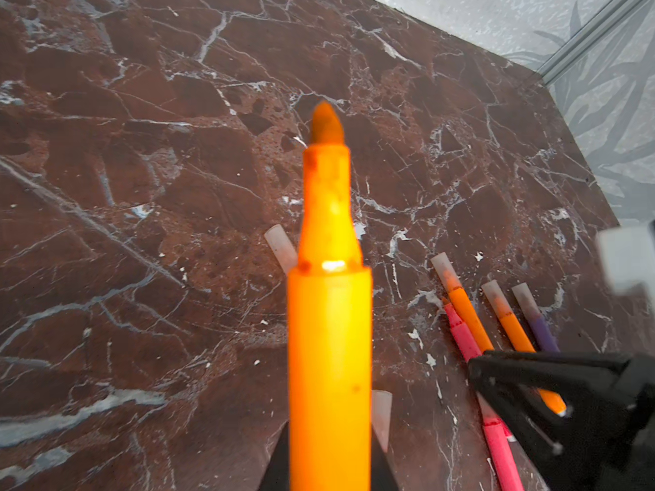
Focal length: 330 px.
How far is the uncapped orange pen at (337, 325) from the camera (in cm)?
5.9
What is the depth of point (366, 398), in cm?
6.2
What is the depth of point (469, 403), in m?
0.286
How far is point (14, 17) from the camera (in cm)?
24.1
